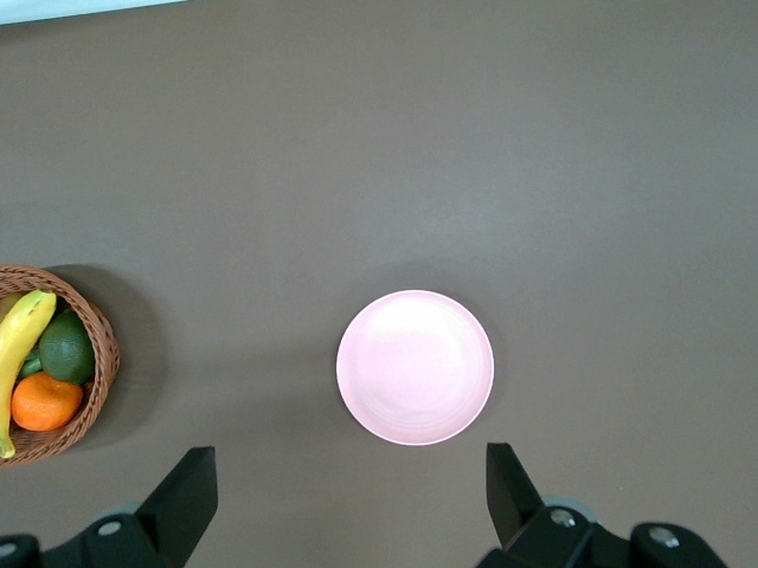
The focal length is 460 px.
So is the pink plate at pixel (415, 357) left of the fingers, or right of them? Right.
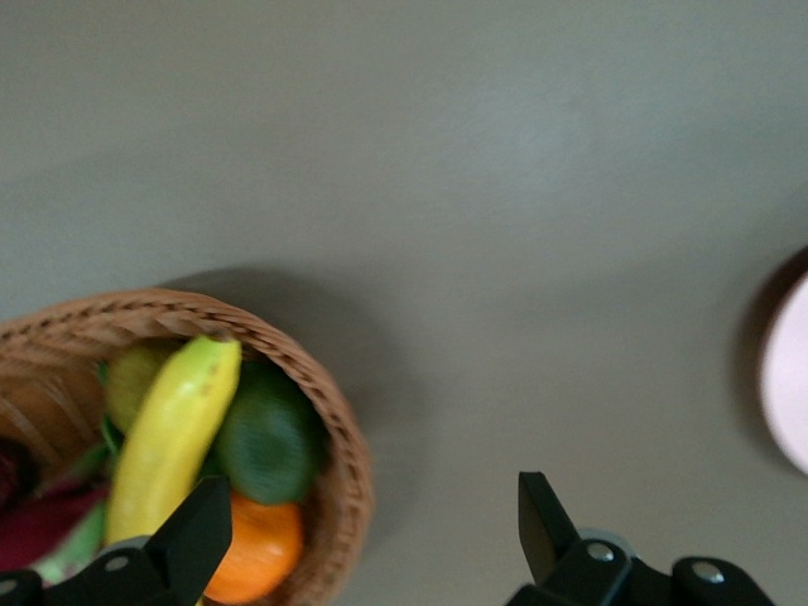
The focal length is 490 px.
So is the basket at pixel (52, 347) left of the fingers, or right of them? Left.
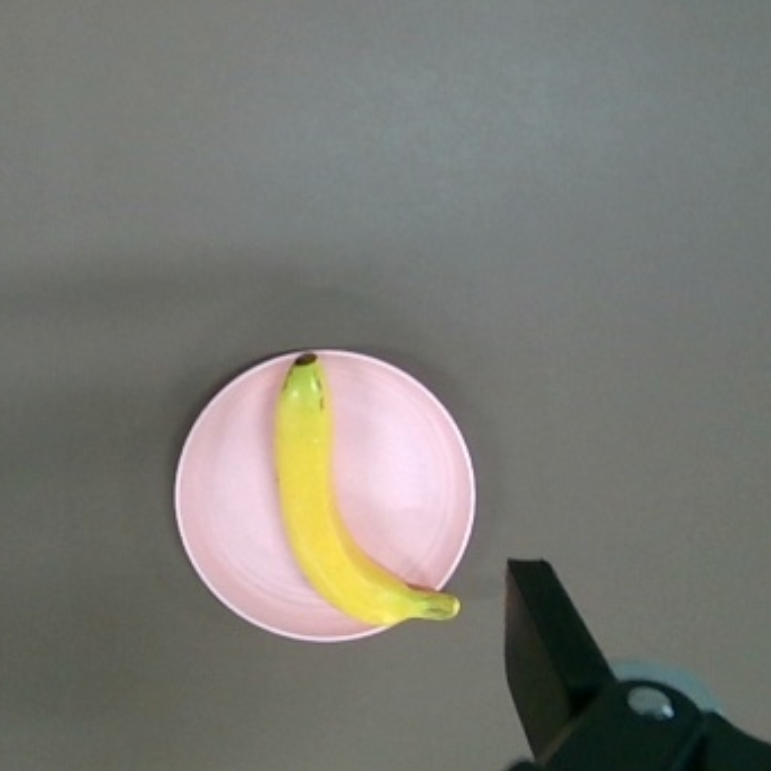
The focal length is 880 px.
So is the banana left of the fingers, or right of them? Right.
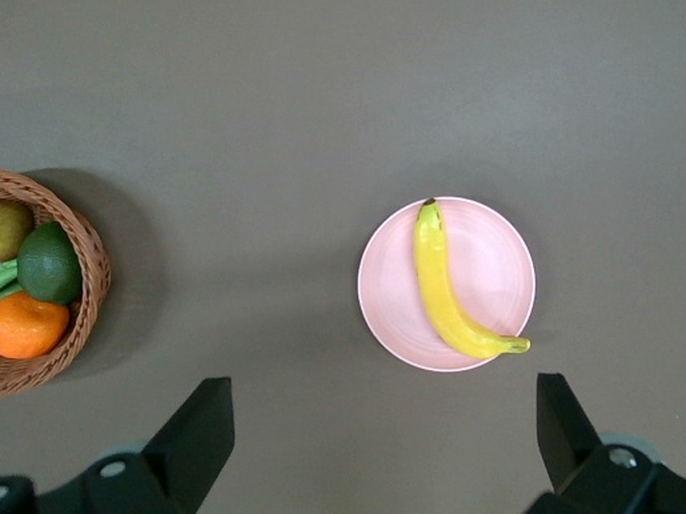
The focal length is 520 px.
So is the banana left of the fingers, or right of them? Right.
